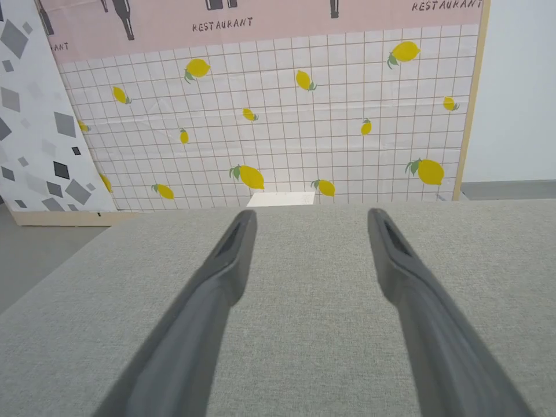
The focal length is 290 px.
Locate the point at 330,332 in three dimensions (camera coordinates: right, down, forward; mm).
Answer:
(44, 104, 238)

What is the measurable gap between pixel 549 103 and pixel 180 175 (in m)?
1.315

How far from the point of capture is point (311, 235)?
367 millimetres

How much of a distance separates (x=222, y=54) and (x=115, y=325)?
76.3 cm

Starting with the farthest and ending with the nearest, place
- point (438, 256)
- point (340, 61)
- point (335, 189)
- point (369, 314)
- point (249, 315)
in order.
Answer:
point (335, 189)
point (340, 61)
point (438, 256)
point (249, 315)
point (369, 314)

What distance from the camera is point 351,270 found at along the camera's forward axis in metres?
0.297

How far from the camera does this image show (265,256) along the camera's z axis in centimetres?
34.2

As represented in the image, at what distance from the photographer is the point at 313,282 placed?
0.947 feet

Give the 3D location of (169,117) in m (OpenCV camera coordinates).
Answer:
(-0.353, -0.298, 0.936)

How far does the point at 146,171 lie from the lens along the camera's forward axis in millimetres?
1062

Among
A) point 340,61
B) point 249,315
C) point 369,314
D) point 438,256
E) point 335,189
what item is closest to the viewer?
point 369,314

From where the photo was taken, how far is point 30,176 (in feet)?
3.891

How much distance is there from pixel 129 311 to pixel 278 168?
0.719 m

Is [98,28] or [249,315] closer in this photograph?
[249,315]

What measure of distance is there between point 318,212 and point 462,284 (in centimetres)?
21.5

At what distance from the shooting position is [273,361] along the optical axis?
226mm

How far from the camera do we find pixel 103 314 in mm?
303

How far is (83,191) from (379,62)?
1.186 metres

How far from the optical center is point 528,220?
33.3 centimetres

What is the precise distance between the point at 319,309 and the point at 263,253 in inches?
4.32

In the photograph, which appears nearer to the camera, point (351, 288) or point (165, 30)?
point (351, 288)

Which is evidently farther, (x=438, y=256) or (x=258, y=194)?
(x=258, y=194)

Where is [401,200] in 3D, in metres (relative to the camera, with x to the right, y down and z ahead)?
(0.416, -0.027, 0.929)
